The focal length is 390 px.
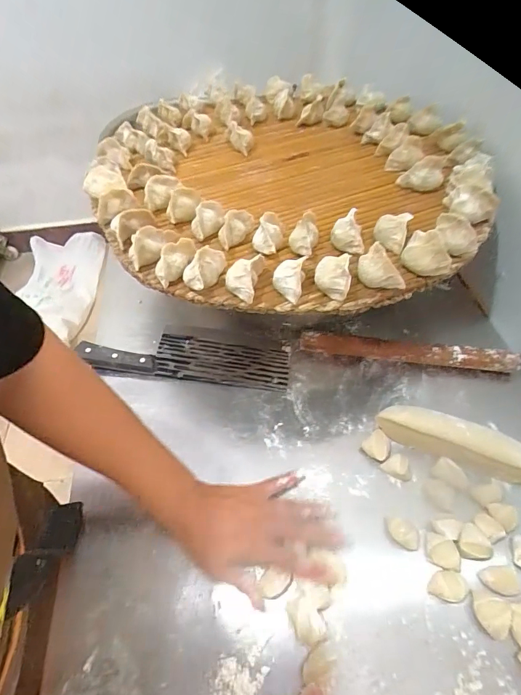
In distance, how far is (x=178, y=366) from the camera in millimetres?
557

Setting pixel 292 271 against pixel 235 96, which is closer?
pixel 292 271

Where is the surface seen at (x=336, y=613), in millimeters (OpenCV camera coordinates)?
(74, 258, 382)

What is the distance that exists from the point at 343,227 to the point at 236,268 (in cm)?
12.8

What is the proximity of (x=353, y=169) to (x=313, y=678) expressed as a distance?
58.8 cm

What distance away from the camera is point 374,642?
37.0cm

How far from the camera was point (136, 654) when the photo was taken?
0.370m

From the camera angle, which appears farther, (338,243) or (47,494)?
(47,494)

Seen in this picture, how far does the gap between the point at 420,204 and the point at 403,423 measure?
0.278 m

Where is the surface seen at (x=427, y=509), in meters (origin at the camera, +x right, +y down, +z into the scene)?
(0.185, 0.179, 0.436)

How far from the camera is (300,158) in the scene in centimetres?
57.5

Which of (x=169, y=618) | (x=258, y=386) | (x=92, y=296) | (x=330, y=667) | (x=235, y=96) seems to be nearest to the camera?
(x=330, y=667)

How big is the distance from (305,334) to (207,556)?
1.018ft

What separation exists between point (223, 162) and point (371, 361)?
0.363 metres

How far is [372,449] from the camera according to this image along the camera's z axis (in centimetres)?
47.3

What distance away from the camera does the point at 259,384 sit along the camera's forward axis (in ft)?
1.792

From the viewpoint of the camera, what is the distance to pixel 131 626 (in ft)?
1.256

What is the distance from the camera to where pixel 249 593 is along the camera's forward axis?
0.383 metres

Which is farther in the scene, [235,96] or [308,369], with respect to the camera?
[235,96]

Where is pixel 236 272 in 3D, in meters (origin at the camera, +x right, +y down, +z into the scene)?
(-0.025, -0.079, 0.411)

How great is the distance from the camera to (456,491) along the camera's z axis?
43.7cm

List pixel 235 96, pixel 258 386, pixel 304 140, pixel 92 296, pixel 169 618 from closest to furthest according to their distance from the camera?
1. pixel 169 618
2. pixel 258 386
3. pixel 304 140
4. pixel 235 96
5. pixel 92 296

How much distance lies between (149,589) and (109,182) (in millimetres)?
484
